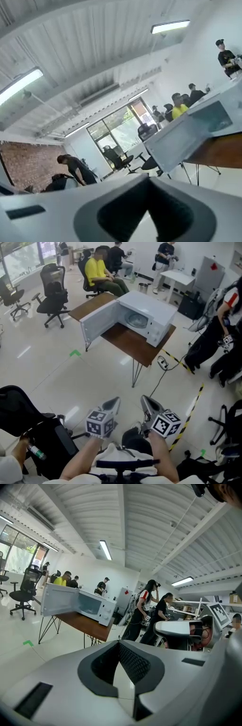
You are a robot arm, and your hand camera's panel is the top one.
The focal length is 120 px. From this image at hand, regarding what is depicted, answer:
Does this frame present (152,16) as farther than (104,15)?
Yes

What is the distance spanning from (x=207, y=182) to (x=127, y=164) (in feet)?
7.506

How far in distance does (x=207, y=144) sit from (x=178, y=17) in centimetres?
334.2

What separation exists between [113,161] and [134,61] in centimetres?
302.3

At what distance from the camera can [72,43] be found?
183.4cm

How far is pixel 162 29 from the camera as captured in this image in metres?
1.969

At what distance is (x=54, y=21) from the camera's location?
1.293 metres

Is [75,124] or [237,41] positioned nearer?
[237,41]

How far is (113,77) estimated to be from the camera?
3686 mm

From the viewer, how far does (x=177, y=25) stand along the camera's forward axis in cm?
199.0

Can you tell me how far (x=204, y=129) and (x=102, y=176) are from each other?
445.7cm

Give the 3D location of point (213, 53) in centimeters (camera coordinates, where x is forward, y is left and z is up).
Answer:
(241.9, -257.2, 196.4)

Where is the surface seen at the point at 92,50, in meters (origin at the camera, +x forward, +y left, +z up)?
(2.239, 0.630, 1.421)

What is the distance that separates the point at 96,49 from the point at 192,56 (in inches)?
120.42

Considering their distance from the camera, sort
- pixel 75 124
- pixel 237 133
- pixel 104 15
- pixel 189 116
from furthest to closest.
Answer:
1. pixel 75 124
2. pixel 104 15
3. pixel 189 116
4. pixel 237 133

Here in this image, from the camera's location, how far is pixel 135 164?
12.410ft

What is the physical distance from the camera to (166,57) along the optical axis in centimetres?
408.7

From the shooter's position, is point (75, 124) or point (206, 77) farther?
point (75, 124)

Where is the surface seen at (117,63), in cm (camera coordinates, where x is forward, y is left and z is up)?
(283.4, 12.1, 145.6)

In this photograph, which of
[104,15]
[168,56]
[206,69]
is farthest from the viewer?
[168,56]

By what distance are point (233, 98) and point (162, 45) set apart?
3635mm

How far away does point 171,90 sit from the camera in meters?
4.861

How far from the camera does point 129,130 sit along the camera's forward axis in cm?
447.7
